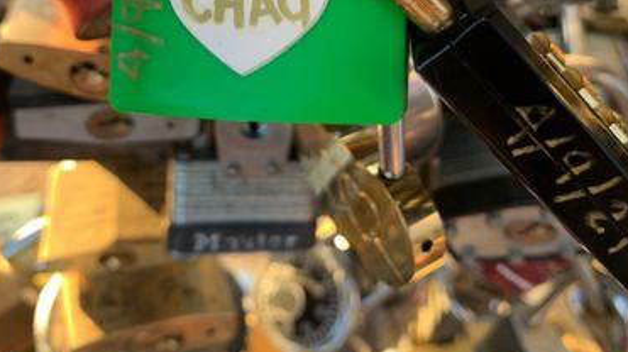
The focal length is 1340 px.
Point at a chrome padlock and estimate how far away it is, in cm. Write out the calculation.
Pixel: (87, 129)
Edges: (11, 121), (195, 137)
Size in pixels = √((195 - 11)² + (137 - 121)²) = 185 px
Real size ≈ 3.5 cm
Depth = focal length · real size / size in pixels = 1340 · 3.5 / 185 = 25.4 cm
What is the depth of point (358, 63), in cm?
18.1
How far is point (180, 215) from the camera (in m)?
0.250
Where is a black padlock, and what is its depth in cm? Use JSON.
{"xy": [515, 95], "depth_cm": 18.2}
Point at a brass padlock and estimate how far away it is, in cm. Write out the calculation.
Pixel: (141, 327)
Edges: (36, 332), (241, 322)
Size in pixels = √((241 - 36)² + (332 - 322)²) = 205 px
Real size ≈ 4.4 cm
Depth = focal length · real size / size in pixels = 1340 · 4.4 / 205 = 28.8 cm
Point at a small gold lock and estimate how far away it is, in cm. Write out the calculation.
Pixel: (102, 215)
Edges: (43, 234), (163, 200)
Size in pixels = √((163 - 43)² + (234 - 200)²) = 125 px
Real size ≈ 2.6 cm
Depth = focal length · real size / size in pixels = 1340 · 2.6 / 125 = 27.9 cm
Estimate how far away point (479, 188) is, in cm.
26.0
